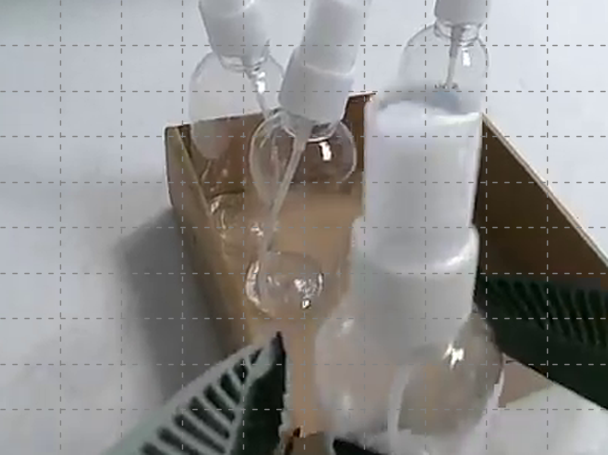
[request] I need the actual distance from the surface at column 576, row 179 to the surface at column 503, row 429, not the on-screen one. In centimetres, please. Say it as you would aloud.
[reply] Fifteen centimetres.
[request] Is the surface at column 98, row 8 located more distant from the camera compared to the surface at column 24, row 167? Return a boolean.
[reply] True
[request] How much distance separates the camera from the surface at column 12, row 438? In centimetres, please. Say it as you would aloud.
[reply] Twenty-five centimetres.
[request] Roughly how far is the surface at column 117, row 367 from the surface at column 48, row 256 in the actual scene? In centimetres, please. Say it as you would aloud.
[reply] Seven centimetres.
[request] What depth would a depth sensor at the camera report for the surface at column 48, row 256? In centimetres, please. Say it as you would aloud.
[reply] Thirty-one centimetres.
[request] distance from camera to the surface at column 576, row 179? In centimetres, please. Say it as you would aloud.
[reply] Thirty-five centimetres.
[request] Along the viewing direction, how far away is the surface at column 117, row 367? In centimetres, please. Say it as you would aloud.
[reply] Twenty-seven centimetres.
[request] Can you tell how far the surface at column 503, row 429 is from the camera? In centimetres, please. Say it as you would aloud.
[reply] Twenty-seven centimetres.
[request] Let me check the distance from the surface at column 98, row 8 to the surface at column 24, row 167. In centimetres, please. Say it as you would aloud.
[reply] Fourteen centimetres.
